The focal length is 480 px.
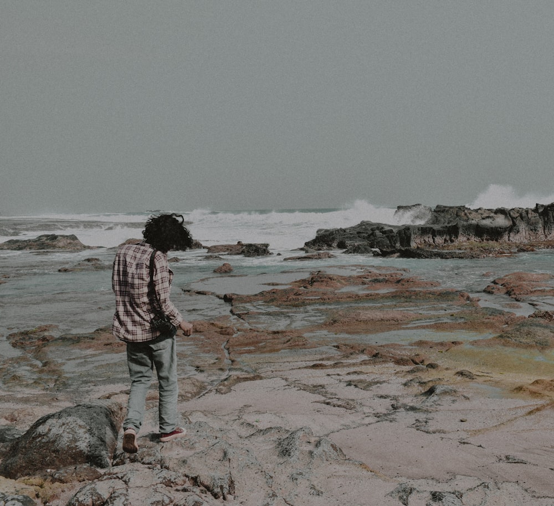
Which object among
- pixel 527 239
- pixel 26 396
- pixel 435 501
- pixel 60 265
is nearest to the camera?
pixel 435 501

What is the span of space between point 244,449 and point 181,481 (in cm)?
56

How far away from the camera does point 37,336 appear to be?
8539 millimetres

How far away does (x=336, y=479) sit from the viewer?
3.03 metres

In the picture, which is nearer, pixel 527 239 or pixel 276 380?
pixel 276 380

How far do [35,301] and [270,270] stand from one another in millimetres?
9001

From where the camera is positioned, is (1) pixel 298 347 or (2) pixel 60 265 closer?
(1) pixel 298 347

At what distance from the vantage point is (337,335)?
27.5ft

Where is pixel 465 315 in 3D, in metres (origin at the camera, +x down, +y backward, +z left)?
(1.22, -9.41, -3.70)

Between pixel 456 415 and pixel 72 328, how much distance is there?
7.62 meters

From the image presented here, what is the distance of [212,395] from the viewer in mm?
5238

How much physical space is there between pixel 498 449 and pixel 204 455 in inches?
84.6

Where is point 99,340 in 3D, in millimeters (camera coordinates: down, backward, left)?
(1482, -8094, 2998)

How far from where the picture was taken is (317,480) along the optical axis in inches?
118

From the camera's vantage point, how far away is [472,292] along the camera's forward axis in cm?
1258

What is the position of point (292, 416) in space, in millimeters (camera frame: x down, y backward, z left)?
(1477, -4320, -143)

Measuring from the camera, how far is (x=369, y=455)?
347 cm

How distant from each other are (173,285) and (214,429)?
1159 centimetres

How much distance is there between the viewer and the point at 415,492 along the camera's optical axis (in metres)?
2.83

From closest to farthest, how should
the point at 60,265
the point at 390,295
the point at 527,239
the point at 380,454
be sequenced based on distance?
the point at 380,454 < the point at 390,295 < the point at 60,265 < the point at 527,239

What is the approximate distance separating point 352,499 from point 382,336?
5599mm

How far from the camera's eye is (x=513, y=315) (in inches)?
361
